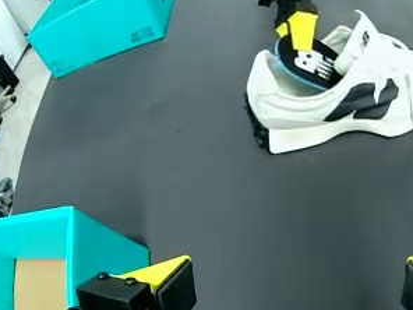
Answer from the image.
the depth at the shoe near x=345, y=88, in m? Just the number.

0.283

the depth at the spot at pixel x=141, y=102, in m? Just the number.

0.487

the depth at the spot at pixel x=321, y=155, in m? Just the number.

0.339

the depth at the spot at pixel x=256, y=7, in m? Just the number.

0.545

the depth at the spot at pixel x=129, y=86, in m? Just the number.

0.521

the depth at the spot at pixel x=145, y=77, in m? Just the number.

0.519

